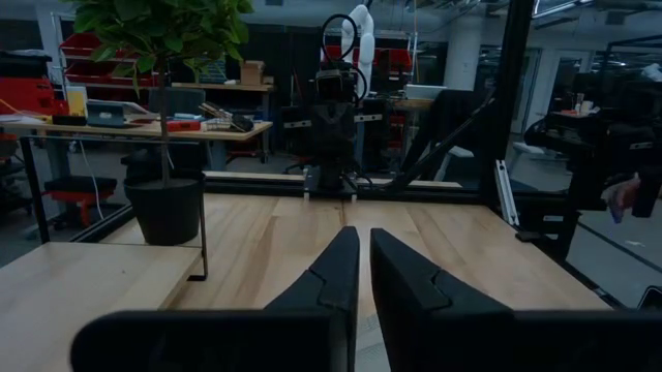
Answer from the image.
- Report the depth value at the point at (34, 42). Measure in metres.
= 3.844
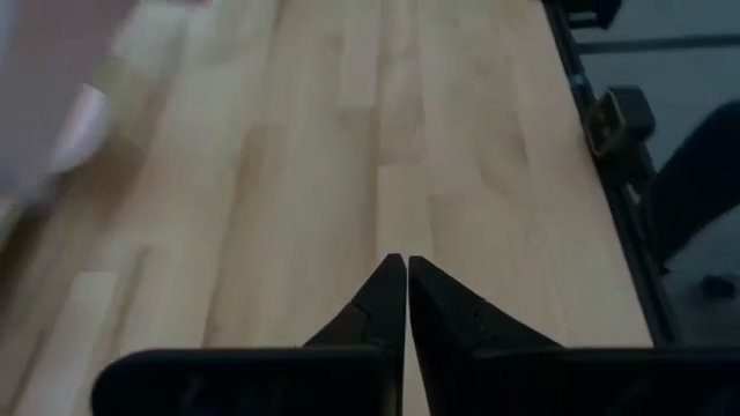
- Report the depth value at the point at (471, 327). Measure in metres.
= 0.064
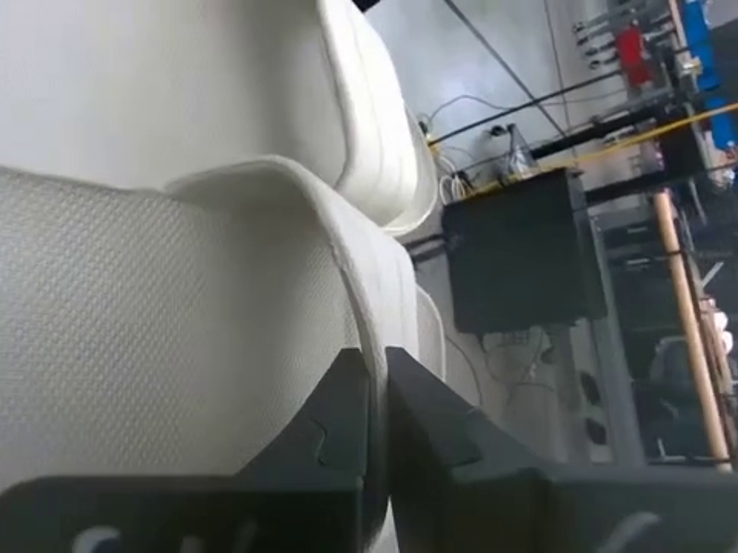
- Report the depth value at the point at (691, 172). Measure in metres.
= 2.363
